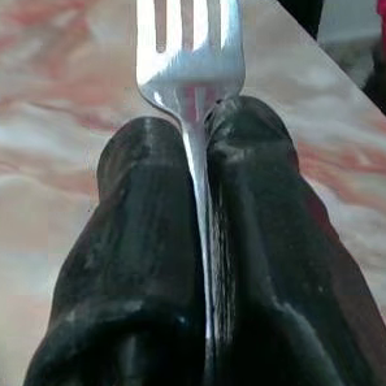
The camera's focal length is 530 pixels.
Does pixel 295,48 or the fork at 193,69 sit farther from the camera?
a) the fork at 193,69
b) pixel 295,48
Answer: b
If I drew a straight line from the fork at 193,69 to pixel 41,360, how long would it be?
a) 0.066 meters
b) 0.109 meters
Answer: a
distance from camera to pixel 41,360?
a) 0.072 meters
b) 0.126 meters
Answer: a
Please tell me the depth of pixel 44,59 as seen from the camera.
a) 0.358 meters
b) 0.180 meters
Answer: a
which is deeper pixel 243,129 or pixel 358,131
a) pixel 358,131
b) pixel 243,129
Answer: a
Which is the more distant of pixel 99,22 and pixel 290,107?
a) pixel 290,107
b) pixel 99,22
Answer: b
